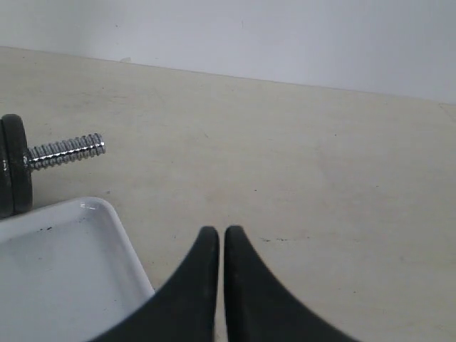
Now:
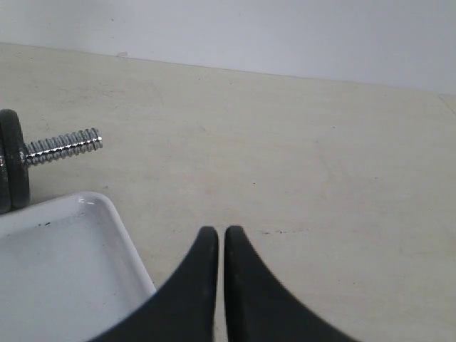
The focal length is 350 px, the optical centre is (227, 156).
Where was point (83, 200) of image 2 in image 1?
[84, 205]
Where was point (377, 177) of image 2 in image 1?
[379, 185]
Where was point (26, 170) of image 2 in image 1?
[28, 175]
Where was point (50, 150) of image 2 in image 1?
[53, 155]
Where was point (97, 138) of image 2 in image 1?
[100, 143]
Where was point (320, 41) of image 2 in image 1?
[323, 49]
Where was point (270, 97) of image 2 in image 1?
[272, 105]
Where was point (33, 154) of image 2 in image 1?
[36, 159]
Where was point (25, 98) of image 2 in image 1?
[28, 103]
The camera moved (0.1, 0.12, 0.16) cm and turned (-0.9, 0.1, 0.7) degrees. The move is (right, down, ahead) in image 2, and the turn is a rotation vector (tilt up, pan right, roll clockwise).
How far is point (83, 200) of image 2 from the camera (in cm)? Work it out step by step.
In image 1: (84, 205)
Lens distortion: small
With the camera's turn undone = (84, 205) rotated by (0.9, -0.1, -0.7) degrees = (84, 201)
Parallax in x = 84 - 83 = 1 px, too small to triangulate
Depth: about 36.0 cm
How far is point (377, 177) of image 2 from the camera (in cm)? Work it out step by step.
In image 1: (379, 185)
Lens distortion: small
With the camera's turn undone = (379, 185) rotated by (0.9, -0.1, -0.7) degrees = (378, 178)
Parallax in x = 378 - 377 = 1 px, too small to triangulate
Depth: about 44.5 cm
